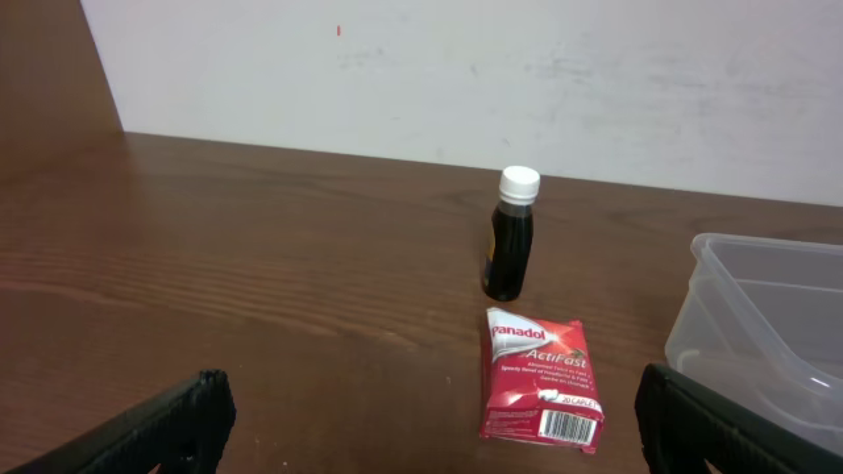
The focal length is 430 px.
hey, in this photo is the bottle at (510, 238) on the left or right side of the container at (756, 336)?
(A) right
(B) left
B

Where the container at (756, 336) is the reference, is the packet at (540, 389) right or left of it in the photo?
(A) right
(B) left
B

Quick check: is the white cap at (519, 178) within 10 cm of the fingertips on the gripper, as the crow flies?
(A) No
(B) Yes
A

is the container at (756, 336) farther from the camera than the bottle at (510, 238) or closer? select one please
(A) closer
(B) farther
A

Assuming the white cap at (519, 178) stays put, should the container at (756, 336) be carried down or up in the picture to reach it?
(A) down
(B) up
B

